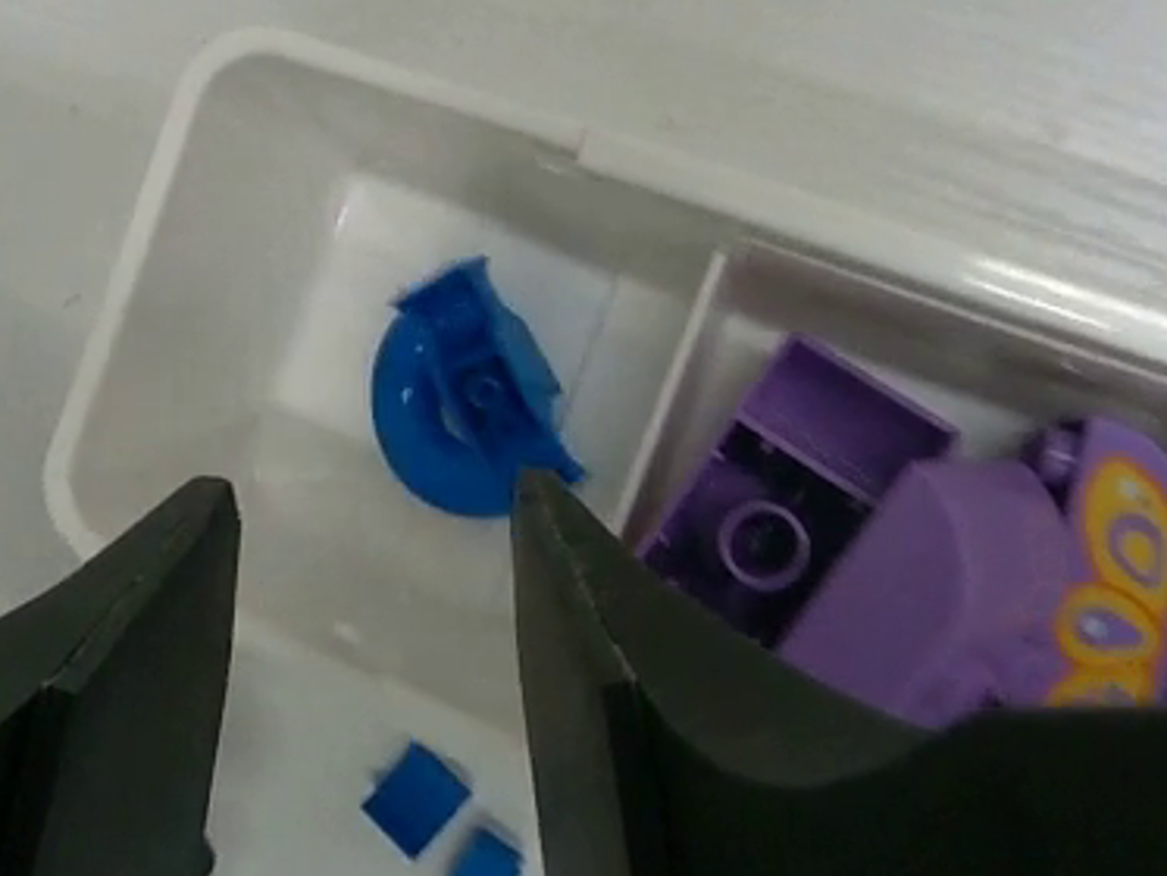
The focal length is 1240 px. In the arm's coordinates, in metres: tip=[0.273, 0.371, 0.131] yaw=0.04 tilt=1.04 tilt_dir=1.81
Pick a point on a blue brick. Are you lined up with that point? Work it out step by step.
Blue brick: pixel (420, 793)
Going straight down, the gripper lands at: (567, 498)
Offset right in the image ≈ -0.031 m
Offset up in the image ≈ -0.059 m
Image right, in the arm's axes = (cos(yaw), sin(yaw)) = (cos(0.04), sin(0.04)) = (0.999, 0.040)
Image up, in the arm's axes = (-sin(yaw), cos(yaw)) = (-0.040, 0.999)
Move = offset right * image right + offset up * image up = -0.031 * (0.999, 0.040) + (-0.059) * (-0.040, 0.999) = (-0.029, -0.060) m
Target = tip + move = (0.273, 0.371) + (-0.029, -0.060) = (0.244, 0.311) m
Distance to move = sqrt((-0.029)^2 + (-0.060)^2) = 0.067 m
Lined up (within 0.02 m)? 0.067 >= 0.02, so no
